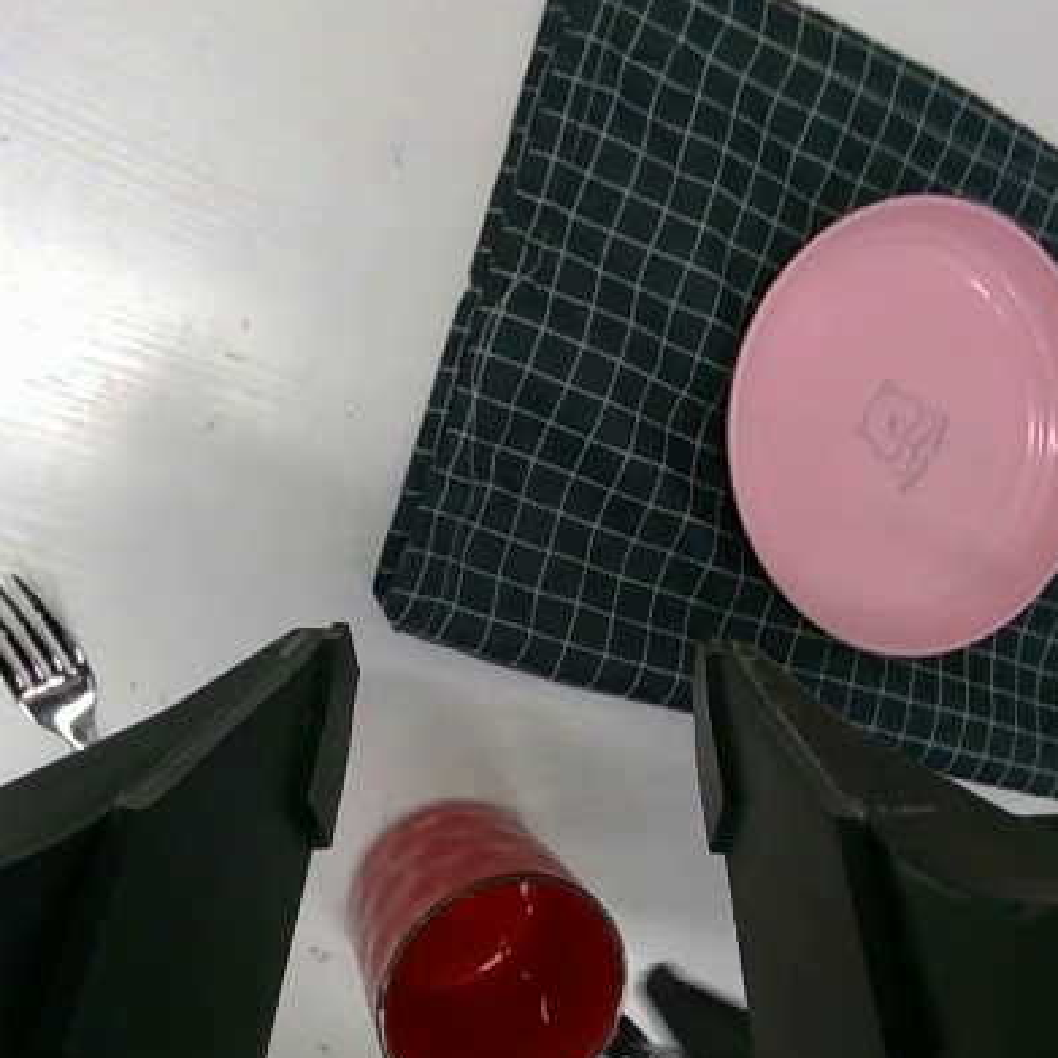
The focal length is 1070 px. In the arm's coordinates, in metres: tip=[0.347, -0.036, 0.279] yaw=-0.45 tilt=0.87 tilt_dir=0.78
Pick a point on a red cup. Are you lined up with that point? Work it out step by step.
Red cup: pixel (491, 956)
Going straight down, the gripper lands at: (283, 531)
Gap right in the image ~ 0.081 m
Gap up in the image ~ -0.177 m
Image right, in the arm's axes = (cos(yaw), sin(yaw)) = (cos(-0.45), sin(-0.45)) = (0.900, -0.435)
Image up, in the arm's axes = (-sin(yaw), cos(yaw)) = (0.435, 0.900)
Move = gap right * image right + gap up * image up = 0.081 * (0.900, -0.435) + (-0.177) * (0.435, 0.900) = (-0.004, -0.195) m
New position = tip + move = (0.347, -0.036) + (-0.004, -0.195) = (0.343, -0.231) m
Length of the move = sqrt((-0.004)**2 + (-0.195)**2) = 0.195 m
Lined up (within 0.02 m)? 0.195 >= 0.02, so no
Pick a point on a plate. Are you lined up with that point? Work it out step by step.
Plate: pixel (918, 374)
Going straight down, the gripper lands at: (283, 531)
Gap right in the image ~ 0.280 m
Gap up in the image ~ 0.067 m
Image right, in the arm's axes = (cos(yaw), sin(yaw)) = (cos(-0.45), sin(-0.45)) = (0.900, -0.435)
Image up, in the arm's axes = (-sin(yaw), cos(yaw)) = (0.435, 0.900)
Move = gap right * image right + gap up * image up = 0.280 * (0.900, -0.435) + 0.067 * (0.435, 0.900) = (0.281, -0.061) m
New position = tip + move = (0.347, -0.036) + (0.281, -0.061) = (0.628, -0.097) m
Length of the move = sqrt(0.281**2 + (-0.061)**2) = 0.288 m
Lined up (within 0.02 m)? 0.288 >= 0.02, so no
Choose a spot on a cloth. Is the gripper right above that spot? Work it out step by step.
Cloth: pixel (702, 123)
Going straight down, the gripper lands at: (283, 531)
Gap right in the image ~ 0.163 m
Gap up in the image ~ 0.163 m
Image right, in the arm's axes = (cos(yaw), sin(yaw)) = (cos(-0.45), sin(-0.45)) = (0.900, -0.435)
Image up, in the arm's axes = (-sin(yaw), cos(yaw)) = (0.435, 0.900)
Move = gap right * image right + gap up * image up = 0.163 * (0.900, -0.435) + 0.163 * (0.435, 0.900) = (0.218, 0.076) m
New position = tip + move = (0.347, -0.036) + (0.218, 0.076) = (0.565, 0.040) m
Length of the move = sqrt(0.218**2 + 0.076**2) = 0.231 m
Lined up (within 0.02 m)? 0.231 >= 0.02, so no
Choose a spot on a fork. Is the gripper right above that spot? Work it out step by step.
Fork: pixel (39, 664)
Going straight down, the gripper lands at: (283, 531)
Gap right in the image ~ -0.085 m
Gap up in the image ~ -0.045 m
Image right, in the arm's axes = (cos(yaw), sin(yaw)) = (cos(-0.45), sin(-0.45)) = (0.900, -0.435)
Image up, in the arm's axes = (-sin(yaw), cos(yaw)) = (0.435, 0.900)
Move = gap right * image right + gap up * image up = -0.085 * (0.900, -0.435) + (-0.045) * (0.435, 0.900) = (-0.096, -0.004) m
New position = tip + move = (0.347, -0.036) + (-0.096, -0.004) = (0.251, -0.040) m
Length of the move = sqrt((-0.096)**2 + (-0.004)**2) = 0.096 m
Lined up (within 0.02 m)? 0.096 >= 0.02, so no
